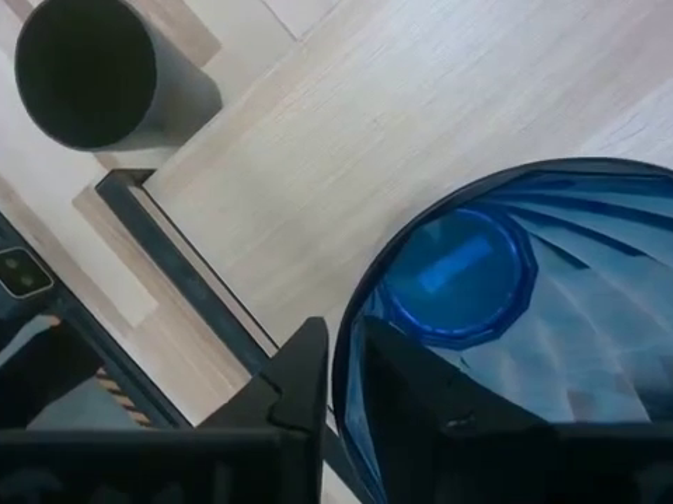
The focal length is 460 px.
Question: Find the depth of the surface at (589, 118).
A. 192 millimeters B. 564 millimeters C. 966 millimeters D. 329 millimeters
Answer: A. 192 millimeters

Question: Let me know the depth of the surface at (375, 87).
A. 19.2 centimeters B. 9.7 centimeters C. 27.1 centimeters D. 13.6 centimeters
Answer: A. 19.2 centimeters

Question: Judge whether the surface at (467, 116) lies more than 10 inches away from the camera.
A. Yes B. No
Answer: B. No

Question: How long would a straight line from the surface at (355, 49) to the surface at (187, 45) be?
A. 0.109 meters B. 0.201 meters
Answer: B. 0.201 meters

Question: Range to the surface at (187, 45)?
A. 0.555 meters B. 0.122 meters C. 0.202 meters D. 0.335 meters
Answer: D. 0.335 meters

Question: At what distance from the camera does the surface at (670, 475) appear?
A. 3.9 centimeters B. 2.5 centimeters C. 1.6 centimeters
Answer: A. 3.9 centimeters

